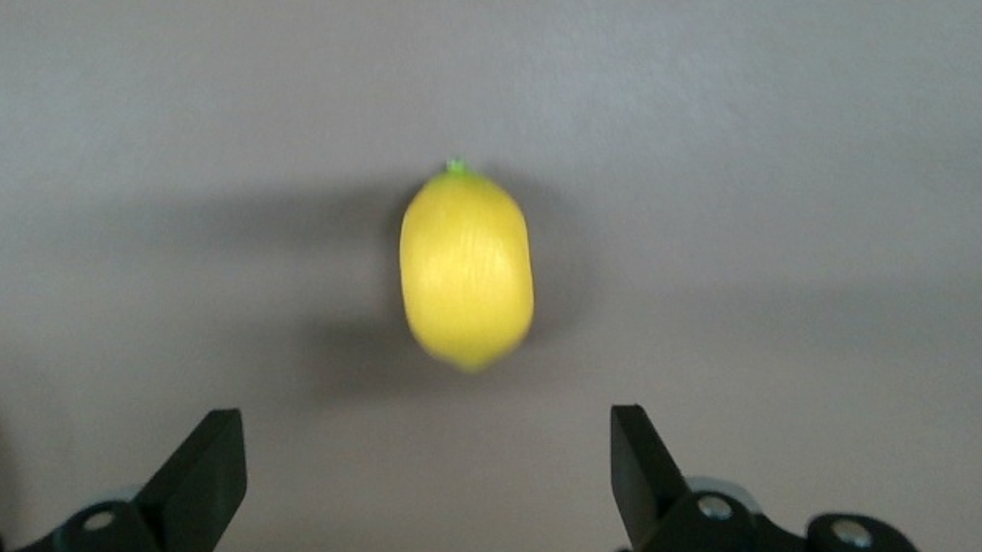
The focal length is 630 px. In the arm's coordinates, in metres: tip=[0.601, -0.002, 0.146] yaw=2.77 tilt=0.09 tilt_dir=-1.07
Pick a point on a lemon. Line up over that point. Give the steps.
Lemon: at (468, 283)
Going straight down, the gripper lands at: (456, 325)
Offset right in the picture ≈ 0.005 m
Offset up in the picture ≈ 0.017 m
Picture right, in the arm's axes = (cos(yaw), sin(yaw)) = (cos(2.77), sin(2.77)) = (-0.932, 0.363)
Picture up, in the arm's axes = (-sin(yaw), cos(yaw)) = (-0.363, -0.932)
Move = offset right * picture right + offset up * picture up = 0.005 * (-0.932, 0.363) + 0.017 * (-0.363, -0.932) = (-0.011, -0.014) m
New position = tip + move = (0.601, -0.002) + (-0.011, -0.014) = (0.590, -0.016) m
Length of the move = sqrt((-0.011)^2 + (-0.014)^2) = 0.018 m
Lined up already (within 0.02 m)? 0.018 < 0.02, so yes
